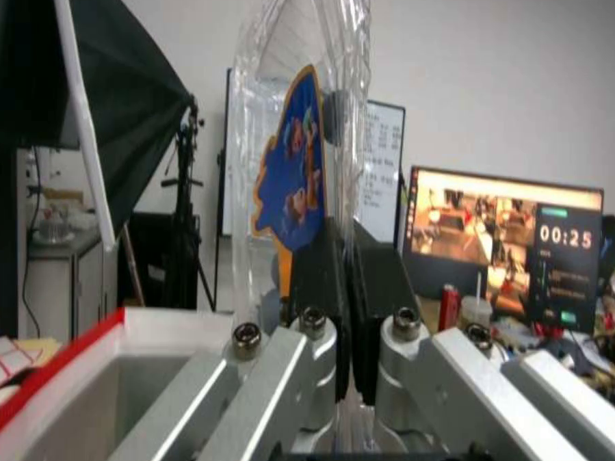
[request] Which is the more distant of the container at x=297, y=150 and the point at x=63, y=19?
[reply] the point at x=63, y=19
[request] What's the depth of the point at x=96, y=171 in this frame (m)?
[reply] about 1.00 metres
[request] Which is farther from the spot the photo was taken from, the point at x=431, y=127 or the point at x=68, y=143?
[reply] the point at x=431, y=127
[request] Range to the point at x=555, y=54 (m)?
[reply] about 2.91 metres
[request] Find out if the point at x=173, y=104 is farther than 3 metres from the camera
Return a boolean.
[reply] false
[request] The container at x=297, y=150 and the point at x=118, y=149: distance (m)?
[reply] about 1.09 metres
